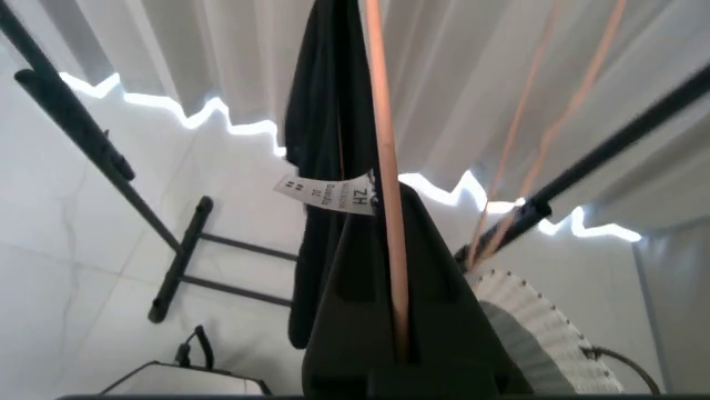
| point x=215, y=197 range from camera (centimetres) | 120.3 |
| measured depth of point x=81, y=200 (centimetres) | 112.0 |
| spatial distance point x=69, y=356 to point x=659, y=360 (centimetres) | 182.0 |
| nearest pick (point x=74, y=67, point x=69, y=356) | point x=69, y=356 |
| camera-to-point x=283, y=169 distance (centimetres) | 127.0 |
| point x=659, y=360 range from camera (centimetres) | 119.6 |
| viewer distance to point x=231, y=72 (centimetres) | 113.8 |
